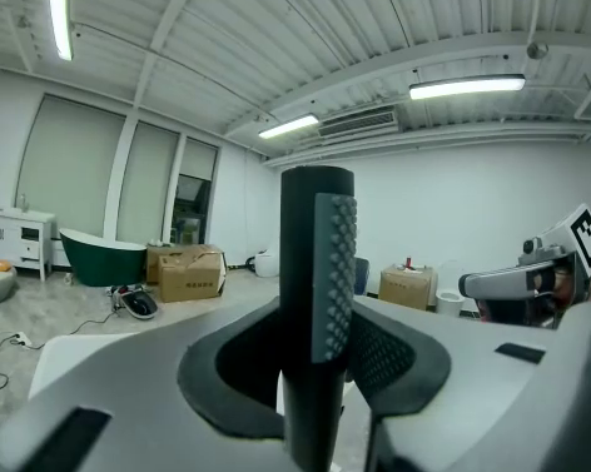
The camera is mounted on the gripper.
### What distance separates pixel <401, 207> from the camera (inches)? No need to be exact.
110 inches.

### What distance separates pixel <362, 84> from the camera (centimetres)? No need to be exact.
174 centimetres.

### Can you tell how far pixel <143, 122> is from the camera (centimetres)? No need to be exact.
243 centimetres.

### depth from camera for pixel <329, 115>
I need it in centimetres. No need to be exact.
245 centimetres.

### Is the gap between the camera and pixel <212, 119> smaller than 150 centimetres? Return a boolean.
False

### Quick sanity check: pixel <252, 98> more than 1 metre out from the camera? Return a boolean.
True

